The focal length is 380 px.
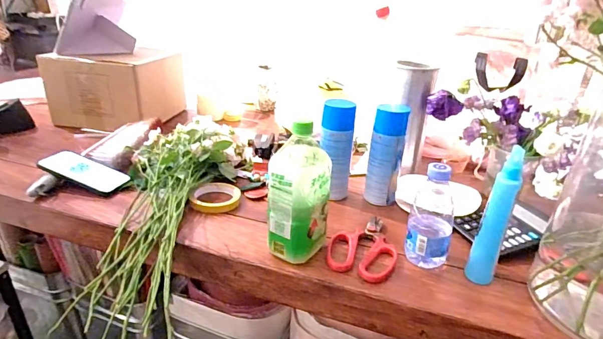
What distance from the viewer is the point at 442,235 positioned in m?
0.581

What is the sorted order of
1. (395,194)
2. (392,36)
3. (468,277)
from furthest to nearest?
(392,36)
(395,194)
(468,277)

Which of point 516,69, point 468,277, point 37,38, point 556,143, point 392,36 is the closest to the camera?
point 468,277

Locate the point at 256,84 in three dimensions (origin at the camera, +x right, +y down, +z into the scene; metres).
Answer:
(-0.156, -0.292, 1.303)

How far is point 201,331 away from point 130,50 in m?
0.810

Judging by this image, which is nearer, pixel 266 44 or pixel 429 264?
pixel 429 264

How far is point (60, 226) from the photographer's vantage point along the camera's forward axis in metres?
0.694

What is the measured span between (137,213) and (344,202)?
40.0cm

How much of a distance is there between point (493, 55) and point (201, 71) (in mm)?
899

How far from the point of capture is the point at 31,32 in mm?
2097

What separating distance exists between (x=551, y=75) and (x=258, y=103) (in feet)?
2.833

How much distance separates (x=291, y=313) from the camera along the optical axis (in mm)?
837

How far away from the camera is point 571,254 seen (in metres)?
0.508

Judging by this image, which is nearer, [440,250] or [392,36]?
[440,250]

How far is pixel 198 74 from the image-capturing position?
4.174 ft

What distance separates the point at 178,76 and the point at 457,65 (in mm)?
848

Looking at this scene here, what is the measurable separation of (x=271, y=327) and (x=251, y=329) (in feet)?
0.155

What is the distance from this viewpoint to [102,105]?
3.445 ft

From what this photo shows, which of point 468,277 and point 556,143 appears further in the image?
point 556,143

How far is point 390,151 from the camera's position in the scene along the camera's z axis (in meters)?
0.717

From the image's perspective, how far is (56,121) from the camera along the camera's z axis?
105.7 centimetres

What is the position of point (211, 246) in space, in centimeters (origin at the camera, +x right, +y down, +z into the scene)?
(-14.6, 12.5, 61.5)

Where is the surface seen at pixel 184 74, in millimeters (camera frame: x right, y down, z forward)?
(-388, -313, 1250)
